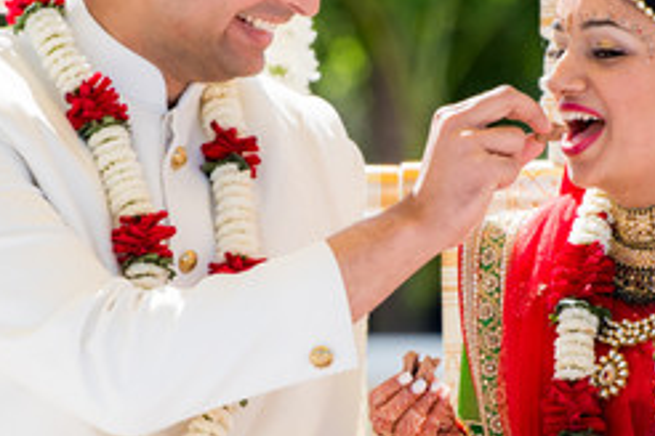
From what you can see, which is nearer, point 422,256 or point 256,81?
point 422,256

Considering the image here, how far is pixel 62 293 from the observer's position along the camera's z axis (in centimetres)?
534

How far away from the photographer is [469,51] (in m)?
30.8

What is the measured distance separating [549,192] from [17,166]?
1628 millimetres

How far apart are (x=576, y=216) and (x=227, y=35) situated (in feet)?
2.20

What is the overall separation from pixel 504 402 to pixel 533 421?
0.37 feet

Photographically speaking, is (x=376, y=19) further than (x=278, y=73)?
Yes

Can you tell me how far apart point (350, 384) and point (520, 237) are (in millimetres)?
444

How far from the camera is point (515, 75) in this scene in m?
31.4

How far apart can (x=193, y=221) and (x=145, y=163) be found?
0.12m

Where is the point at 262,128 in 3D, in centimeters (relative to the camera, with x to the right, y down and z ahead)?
(-10, -14, 630)

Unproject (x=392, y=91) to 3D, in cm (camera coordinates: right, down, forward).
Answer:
(49, -95, 2947)

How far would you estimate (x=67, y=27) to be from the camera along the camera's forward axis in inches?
239

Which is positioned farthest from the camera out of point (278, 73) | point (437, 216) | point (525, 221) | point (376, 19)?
point (376, 19)

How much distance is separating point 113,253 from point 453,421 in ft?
1.99

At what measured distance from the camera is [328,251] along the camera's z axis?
525 centimetres

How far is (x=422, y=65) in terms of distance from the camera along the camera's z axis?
2946 centimetres

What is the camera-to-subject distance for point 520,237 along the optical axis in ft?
21.0

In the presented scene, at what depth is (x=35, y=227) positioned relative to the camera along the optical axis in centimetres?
544

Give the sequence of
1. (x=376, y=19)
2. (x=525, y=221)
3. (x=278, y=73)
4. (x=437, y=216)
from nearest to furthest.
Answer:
(x=437, y=216)
(x=525, y=221)
(x=278, y=73)
(x=376, y=19)

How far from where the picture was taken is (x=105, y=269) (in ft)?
18.3

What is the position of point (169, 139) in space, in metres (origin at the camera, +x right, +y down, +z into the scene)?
(-0.25, -0.12, 6.08)
